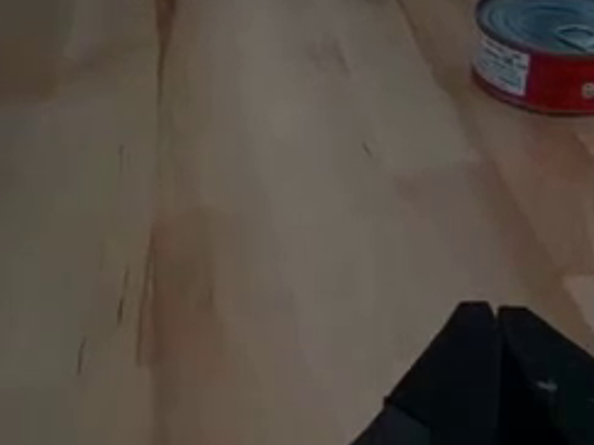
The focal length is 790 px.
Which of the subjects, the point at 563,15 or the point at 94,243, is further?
the point at 563,15

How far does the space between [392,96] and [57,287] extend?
17.8cm

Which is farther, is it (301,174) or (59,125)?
(59,125)

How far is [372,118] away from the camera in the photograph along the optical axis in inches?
14.25

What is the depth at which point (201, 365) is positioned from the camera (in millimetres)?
247

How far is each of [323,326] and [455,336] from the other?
0.168m

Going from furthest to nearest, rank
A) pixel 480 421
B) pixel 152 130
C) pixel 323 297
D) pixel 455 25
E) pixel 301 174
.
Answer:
pixel 455 25
pixel 152 130
pixel 301 174
pixel 323 297
pixel 480 421

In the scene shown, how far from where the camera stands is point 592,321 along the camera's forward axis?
9.90 inches

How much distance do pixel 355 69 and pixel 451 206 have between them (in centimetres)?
12.2

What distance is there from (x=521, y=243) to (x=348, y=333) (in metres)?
0.079

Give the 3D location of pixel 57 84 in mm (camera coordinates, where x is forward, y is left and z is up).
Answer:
(394, 109, 65)

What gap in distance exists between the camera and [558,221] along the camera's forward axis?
296 millimetres

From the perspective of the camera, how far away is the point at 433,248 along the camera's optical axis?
0.938 feet

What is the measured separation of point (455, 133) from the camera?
34.8 cm

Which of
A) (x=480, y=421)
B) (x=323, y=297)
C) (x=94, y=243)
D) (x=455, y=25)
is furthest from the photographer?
(x=455, y=25)

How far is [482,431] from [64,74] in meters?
0.366

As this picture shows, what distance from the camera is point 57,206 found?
1.034 ft

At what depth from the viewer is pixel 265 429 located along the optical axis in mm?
226

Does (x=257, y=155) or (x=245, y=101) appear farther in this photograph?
(x=245, y=101)

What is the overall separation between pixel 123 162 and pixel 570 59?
198mm

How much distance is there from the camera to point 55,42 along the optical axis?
0.431 metres

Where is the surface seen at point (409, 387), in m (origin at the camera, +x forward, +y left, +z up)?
(0.078, -0.011, -0.016)

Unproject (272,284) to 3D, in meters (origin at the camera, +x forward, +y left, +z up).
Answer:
(0.274, 0.007, -0.021)
